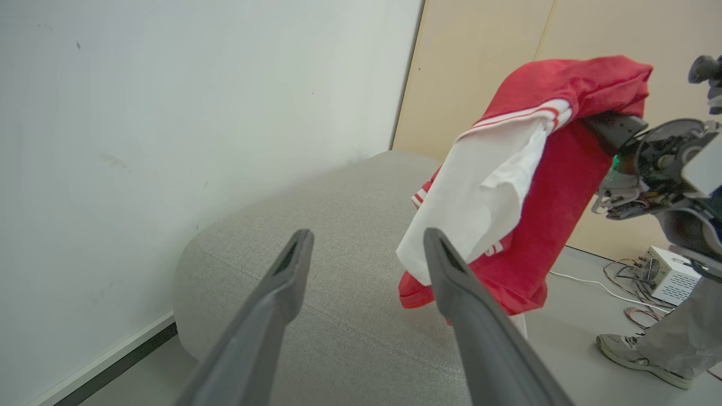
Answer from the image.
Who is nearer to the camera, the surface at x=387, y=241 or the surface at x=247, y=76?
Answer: The surface at x=387, y=241 sits closer.
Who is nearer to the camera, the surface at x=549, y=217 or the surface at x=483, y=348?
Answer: The surface at x=483, y=348 sits closer.
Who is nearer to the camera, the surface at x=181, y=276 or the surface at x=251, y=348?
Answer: The surface at x=251, y=348 sits closer.
